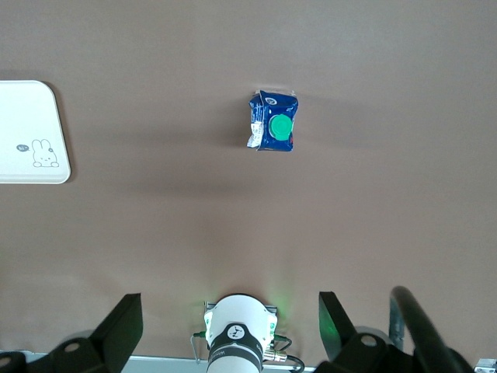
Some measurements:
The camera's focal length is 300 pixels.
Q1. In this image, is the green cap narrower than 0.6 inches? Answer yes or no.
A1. no

